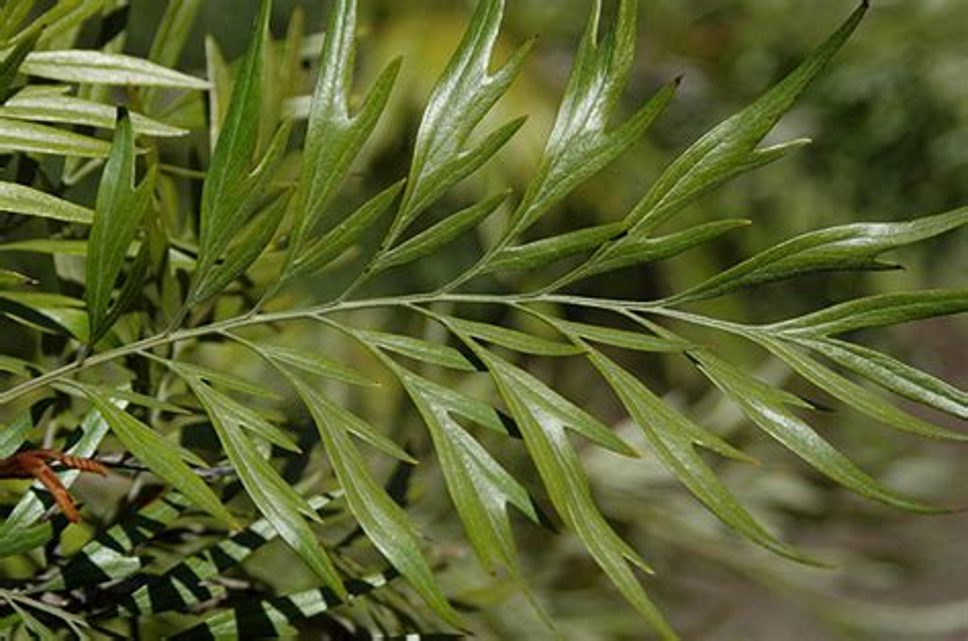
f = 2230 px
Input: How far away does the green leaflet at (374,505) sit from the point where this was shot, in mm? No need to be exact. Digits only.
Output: 489
